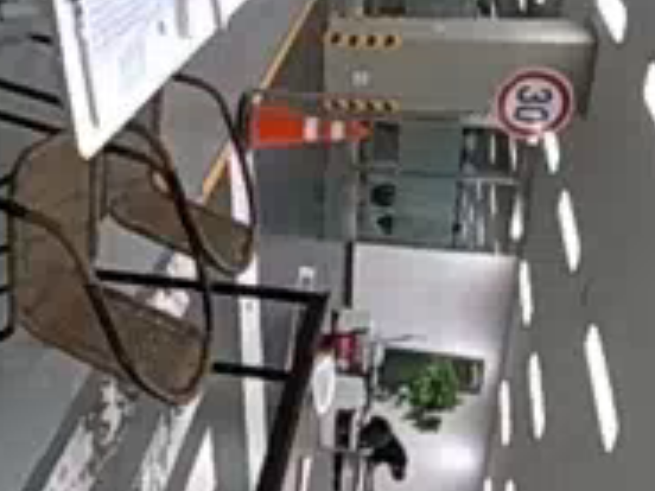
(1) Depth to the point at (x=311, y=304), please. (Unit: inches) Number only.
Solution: 89.1
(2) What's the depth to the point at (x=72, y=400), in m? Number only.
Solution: 2.810
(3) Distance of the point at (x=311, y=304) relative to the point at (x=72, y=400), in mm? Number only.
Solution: 1132
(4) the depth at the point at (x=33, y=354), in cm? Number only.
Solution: 244.6
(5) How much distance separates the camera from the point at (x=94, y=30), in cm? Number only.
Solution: 107.7
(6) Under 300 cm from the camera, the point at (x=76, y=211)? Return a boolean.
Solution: true
